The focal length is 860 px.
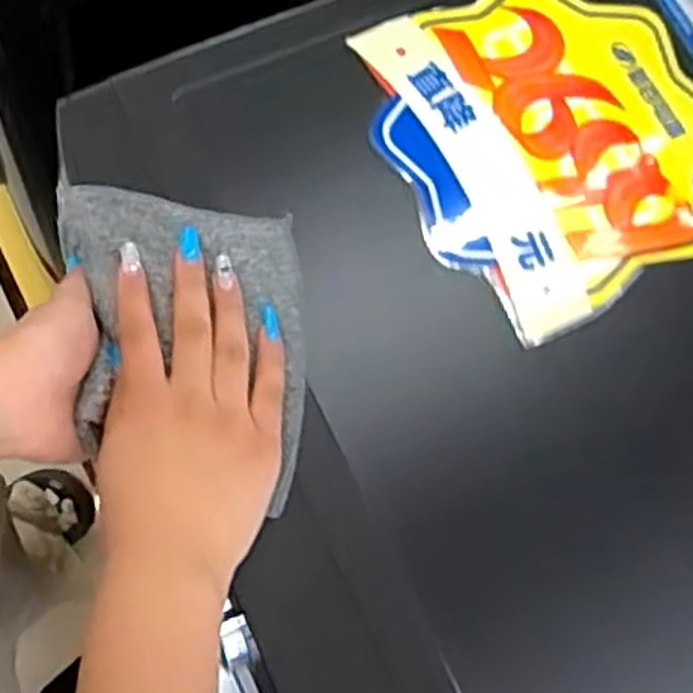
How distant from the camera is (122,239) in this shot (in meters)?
0.446

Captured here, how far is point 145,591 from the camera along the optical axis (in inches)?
14.40

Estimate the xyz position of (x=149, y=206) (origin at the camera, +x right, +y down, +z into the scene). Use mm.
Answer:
(-109, -77, 457)

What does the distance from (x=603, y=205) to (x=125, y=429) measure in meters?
0.296

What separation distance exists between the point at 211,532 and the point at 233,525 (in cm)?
1.2

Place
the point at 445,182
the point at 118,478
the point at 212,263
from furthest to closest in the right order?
the point at 445,182, the point at 212,263, the point at 118,478

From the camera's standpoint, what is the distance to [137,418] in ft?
1.358

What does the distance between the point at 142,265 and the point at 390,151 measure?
158 millimetres

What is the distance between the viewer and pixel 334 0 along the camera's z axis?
1.703ft

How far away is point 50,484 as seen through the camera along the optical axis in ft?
4.035

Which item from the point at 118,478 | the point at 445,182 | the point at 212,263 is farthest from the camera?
the point at 445,182

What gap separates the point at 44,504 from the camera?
3.957 feet

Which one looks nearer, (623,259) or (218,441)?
(218,441)

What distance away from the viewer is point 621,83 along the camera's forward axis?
0.540m

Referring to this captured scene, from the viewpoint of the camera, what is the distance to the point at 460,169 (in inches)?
19.96

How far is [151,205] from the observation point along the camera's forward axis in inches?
18.00

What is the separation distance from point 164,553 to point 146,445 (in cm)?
5.5

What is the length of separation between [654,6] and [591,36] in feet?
0.155

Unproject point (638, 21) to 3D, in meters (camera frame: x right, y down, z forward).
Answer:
(0.169, -0.196, 0.551)

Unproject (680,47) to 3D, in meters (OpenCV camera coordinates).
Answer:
(0.192, -0.179, 0.551)

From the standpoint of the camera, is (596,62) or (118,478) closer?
(118,478)

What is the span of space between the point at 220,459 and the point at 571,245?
0.773 feet
